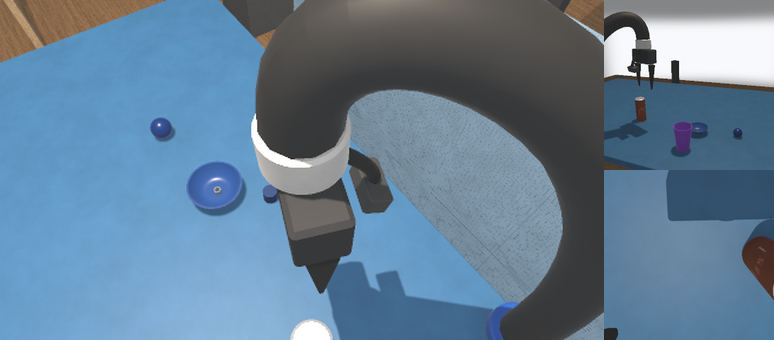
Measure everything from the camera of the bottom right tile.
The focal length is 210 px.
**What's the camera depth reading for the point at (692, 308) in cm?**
33.5cm

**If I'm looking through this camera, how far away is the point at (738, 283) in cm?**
32.2cm

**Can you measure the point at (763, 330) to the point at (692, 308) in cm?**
12.3cm

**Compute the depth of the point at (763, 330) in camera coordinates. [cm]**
34.2cm

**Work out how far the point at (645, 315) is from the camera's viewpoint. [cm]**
34.0cm

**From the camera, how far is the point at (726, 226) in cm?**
30.1cm

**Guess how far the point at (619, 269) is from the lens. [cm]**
32.1cm

